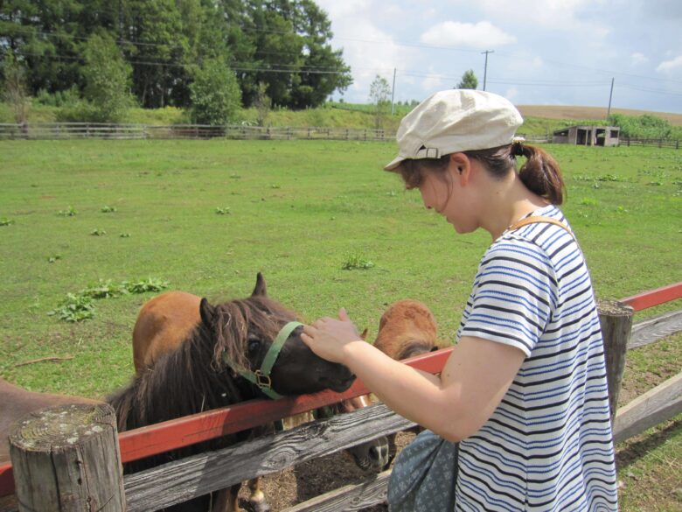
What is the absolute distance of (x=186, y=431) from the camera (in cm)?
205

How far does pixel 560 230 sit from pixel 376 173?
25.1 metres

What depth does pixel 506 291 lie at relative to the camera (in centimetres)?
128

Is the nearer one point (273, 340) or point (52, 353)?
point (273, 340)

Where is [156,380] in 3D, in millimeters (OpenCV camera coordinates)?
(-973, 653, 2715)

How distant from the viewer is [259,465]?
97.2 inches

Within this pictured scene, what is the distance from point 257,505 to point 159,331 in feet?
6.96

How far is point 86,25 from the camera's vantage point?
7462cm

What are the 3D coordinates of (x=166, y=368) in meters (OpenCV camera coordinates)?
(-0.92, 0.59, 2.72)

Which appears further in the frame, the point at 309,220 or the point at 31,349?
the point at 309,220

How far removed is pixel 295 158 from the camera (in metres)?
31.2

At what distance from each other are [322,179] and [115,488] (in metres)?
22.5

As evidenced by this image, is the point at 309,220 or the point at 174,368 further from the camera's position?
the point at 309,220

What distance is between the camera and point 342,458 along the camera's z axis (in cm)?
482

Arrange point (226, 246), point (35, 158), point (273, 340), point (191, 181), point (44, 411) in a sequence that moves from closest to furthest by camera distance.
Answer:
point (44, 411) → point (273, 340) → point (226, 246) → point (191, 181) → point (35, 158)

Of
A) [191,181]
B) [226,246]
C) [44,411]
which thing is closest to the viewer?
[44,411]

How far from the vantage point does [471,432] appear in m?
1.31

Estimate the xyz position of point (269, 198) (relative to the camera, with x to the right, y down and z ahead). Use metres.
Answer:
(-2.55, -2.07, 18.48)

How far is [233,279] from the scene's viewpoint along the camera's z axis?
9352 mm

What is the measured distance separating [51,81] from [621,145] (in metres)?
73.4

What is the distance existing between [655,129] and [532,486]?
8867 cm

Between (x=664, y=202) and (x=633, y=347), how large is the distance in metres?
17.3

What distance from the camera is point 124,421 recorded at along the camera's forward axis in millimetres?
2645
